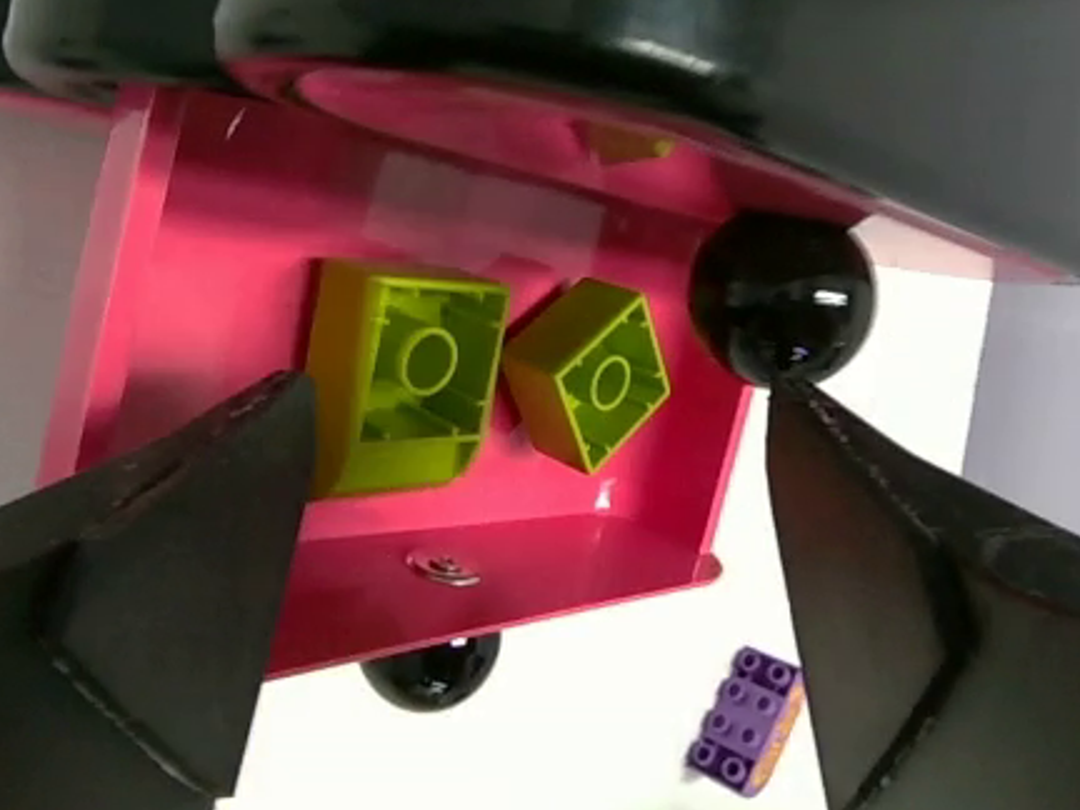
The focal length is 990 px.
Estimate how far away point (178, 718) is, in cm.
10.1
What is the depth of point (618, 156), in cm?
12.0
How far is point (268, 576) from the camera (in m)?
0.129
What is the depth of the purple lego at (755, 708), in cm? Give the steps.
Actual size ≈ 6.2 cm
Edge pixels: (720, 784), (778, 659)
Size in the image = √((778 − 720)² + (784 − 659)²) = 138 px
Distance = focal length × actual size ÷ size in the image = 990 × 6.2 ÷ 138 = 44.5 cm
